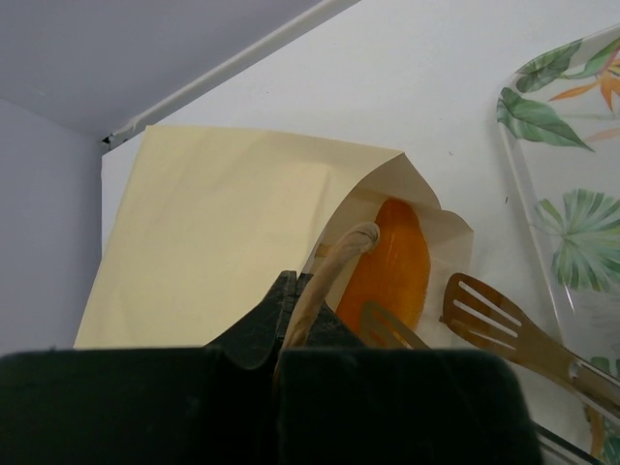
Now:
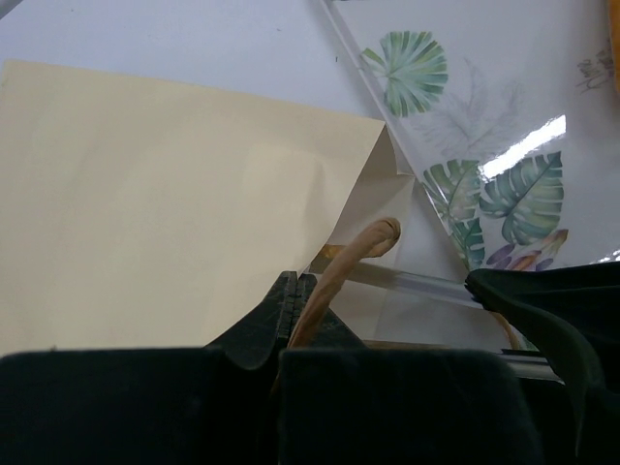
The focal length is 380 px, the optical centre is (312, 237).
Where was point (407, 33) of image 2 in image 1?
[600, 195]
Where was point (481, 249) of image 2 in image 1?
out of view
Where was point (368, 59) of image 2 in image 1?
[544, 211]
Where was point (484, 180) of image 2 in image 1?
out of view
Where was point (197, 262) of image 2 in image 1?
hidden
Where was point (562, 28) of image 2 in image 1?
out of view
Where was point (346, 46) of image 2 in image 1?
[521, 191]
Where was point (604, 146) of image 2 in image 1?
out of view
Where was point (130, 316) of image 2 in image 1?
hidden
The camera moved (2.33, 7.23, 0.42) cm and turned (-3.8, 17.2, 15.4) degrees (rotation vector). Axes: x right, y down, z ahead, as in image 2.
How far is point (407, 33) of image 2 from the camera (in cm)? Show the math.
Match in image 1: (600, 195)
Lens distortion: small
With the camera's turn undone = (600, 195) rotated by (3.8, -17.2, -15.4) degrees = (433, 126)
Parallax in y = 126 - 33 = 93 px
Pixels from centre = 126 - 237 = -111 px
Depth = (focal length * move down - pixels from centre * move ahead) / parallax = (380 * 7.23 - (-111) * 0.42) / 93 = (2747.4 - (-46.62)) / 93 = 2794.02 / 93 = 30.0 cm
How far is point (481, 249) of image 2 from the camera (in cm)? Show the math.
Match in image 1: out of view, so can't triangulate
Depth ~ 27.3 cm
